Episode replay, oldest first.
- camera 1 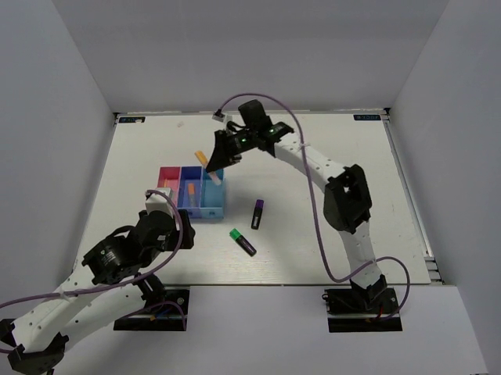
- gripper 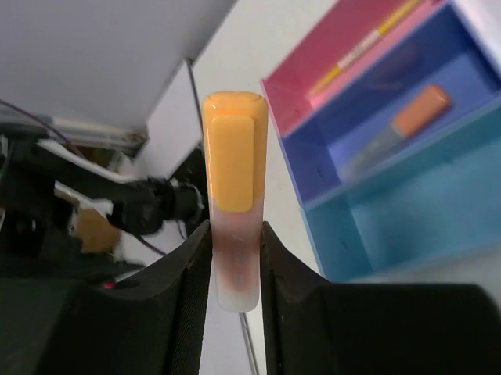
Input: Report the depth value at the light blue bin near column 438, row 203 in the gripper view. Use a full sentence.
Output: The depth of the light blue bin near column 438, row 203 in the gripper view is 25.5cm.
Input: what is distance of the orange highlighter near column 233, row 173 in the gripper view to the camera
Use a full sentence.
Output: The camera sees the orange highlighter near column 233, row 173 in the gripper view at a depth of 11.3cm.
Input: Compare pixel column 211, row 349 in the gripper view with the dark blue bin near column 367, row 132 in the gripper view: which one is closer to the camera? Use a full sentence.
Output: Pixel column 211, row 349 in the gripper view and the dark blue bin near column 367, row 132 in the gripper view differ in depth, and the closer of them is the dark blue bin near column 367, row 132 in the gripper view.
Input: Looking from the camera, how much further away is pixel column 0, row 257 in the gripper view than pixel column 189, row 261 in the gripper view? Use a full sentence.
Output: Pixel column 0, row 257 in the gripper view is farther from the camera than pixel column 189, row 261 in the gripper view by 14.1cm.
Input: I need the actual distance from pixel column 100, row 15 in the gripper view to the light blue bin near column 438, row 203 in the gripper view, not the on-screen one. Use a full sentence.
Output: Going straight from pixel column 100, row 15 in the gripper view to the light blue bin near column 438, row 203 in the gripper view covers 56.4cm.
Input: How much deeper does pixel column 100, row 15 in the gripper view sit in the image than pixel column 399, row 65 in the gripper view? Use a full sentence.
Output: Along the depth axis, pixel column 100, row 15 in the gripper view lies beyond pixel column 399, row 65 in the gripper view by 26.6cm.
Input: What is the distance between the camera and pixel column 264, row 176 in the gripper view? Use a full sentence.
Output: From where the picture was taken, pixel column 264, row 176 in the gripper view is about 12.0cm away.
